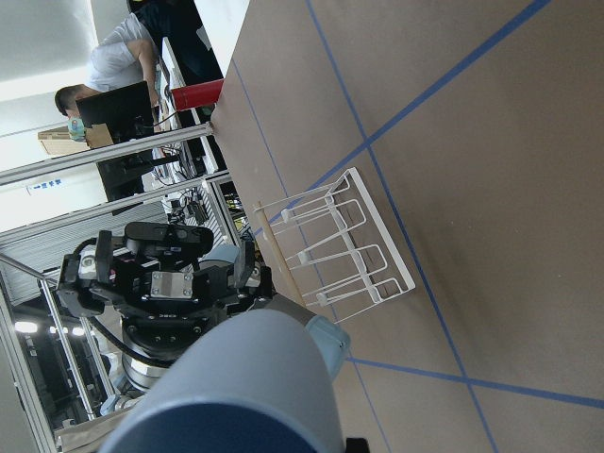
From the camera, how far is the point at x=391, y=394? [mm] Approximately 916 millimetres.
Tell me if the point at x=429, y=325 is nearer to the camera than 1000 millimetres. Yep.
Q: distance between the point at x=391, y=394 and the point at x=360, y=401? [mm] Approximately 183 millimetres.
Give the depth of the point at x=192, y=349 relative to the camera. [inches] Approximately 6.4 inches.
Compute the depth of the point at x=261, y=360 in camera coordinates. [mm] Approximately 146 millimetres.
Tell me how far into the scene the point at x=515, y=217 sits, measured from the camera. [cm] Approximately 48.6 centimetres.
